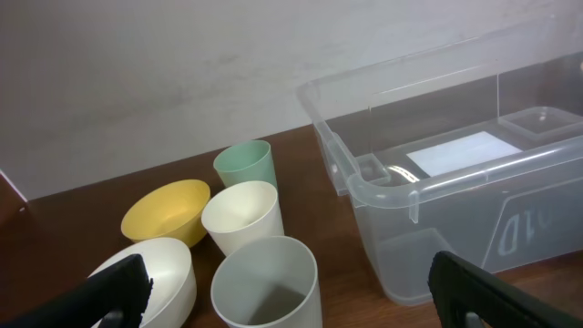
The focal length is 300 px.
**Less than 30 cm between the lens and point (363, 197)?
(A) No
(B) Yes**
(B)

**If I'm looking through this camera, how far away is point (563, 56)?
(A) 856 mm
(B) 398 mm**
(B)

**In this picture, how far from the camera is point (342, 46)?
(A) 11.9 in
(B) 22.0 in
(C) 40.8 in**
(B)

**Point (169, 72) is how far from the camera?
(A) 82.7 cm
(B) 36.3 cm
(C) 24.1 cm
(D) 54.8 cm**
(D)

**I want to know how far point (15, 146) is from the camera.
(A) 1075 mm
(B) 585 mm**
(B)

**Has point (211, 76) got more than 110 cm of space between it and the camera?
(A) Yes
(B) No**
(B)

